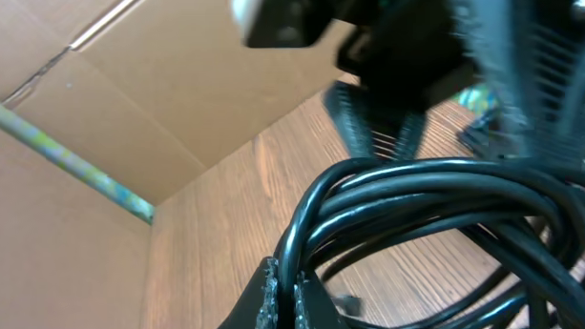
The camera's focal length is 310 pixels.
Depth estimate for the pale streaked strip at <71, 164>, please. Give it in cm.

77.8

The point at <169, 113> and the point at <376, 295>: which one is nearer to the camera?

point at <376, 295>

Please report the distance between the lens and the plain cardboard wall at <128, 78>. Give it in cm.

71.9

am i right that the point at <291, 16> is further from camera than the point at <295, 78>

no

